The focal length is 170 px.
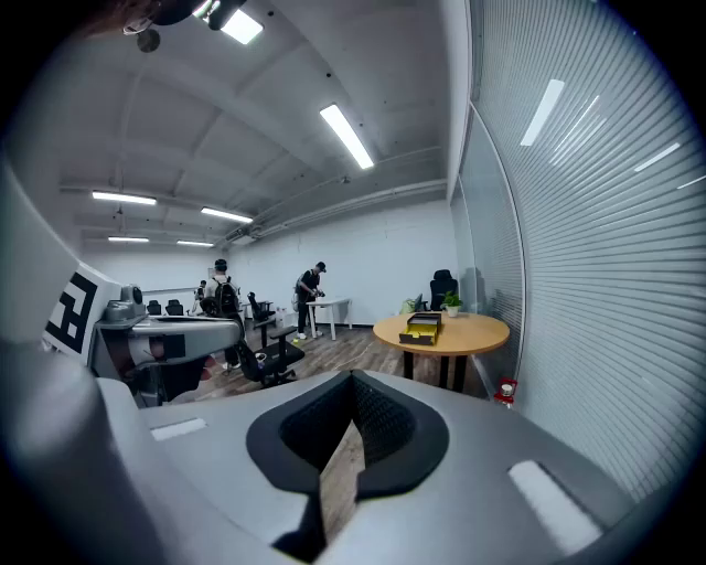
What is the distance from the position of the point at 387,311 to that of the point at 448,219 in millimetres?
2284

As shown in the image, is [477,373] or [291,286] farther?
[291,286]

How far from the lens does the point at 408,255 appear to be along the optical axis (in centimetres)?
329.0

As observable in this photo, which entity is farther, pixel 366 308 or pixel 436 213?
pixel 366 308

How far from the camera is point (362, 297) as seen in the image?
378.5 centimetres

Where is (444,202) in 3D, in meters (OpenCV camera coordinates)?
(1.825, -1.623, 2.907)

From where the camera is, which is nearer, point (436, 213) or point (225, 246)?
point (436, 213)

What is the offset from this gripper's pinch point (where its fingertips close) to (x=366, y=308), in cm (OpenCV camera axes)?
(32.5, 51.9, 365.6)

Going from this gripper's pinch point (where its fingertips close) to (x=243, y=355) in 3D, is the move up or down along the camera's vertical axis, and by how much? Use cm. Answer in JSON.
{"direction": "down", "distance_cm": 57.8}

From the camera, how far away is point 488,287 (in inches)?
53.26

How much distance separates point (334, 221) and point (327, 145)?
1.741 meters

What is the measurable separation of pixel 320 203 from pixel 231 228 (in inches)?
140.12

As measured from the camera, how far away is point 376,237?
11.691 feet

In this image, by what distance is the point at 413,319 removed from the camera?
115.9 centimetres

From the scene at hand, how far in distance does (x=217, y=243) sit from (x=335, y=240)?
482.6 cm

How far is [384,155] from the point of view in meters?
2.832

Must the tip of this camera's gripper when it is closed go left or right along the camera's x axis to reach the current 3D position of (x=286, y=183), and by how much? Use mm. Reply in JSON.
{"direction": "left", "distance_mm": 1642}

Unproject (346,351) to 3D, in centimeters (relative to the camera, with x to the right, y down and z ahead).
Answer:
(-9.4, 108.0, 253.3)

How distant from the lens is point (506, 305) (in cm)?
96.2

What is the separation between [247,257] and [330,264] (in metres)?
3.661

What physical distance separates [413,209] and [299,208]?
2971mm

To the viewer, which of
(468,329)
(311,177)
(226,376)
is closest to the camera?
(468,329)

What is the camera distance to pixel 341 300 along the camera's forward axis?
3.419m

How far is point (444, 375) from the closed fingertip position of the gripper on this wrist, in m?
1.648

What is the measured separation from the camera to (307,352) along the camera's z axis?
259.6 centimetres

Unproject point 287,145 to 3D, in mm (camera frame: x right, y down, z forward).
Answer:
(-1148, -2429, 2319)

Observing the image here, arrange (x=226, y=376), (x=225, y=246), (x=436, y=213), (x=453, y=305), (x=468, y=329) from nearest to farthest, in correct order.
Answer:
(x=468, y=329) → (x=453, y=305) → (x=226, y=376) → (x=436, y=213) → (x=225, y=246)
